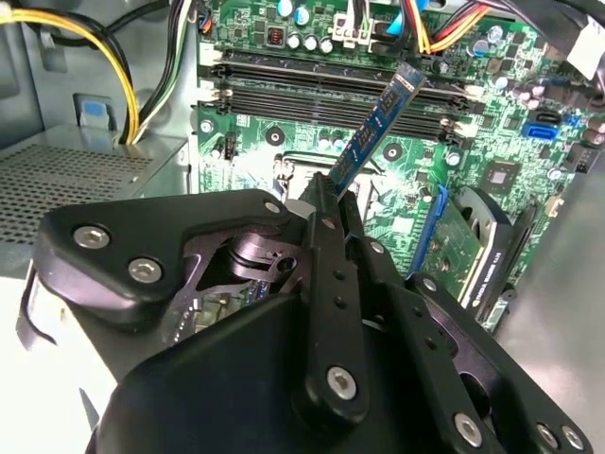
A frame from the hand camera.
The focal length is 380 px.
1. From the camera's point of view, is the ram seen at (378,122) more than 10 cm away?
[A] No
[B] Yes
[B]
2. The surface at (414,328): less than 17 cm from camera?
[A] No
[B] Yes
[B]
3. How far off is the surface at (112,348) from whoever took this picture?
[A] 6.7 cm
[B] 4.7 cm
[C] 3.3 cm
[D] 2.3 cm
[A]
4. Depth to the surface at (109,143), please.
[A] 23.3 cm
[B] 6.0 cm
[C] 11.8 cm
[A]
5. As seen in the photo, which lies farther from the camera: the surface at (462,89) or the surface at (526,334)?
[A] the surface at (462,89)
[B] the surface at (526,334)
[B]
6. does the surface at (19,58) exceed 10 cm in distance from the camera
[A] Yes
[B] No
[A]
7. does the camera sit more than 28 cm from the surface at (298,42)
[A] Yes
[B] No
[B]
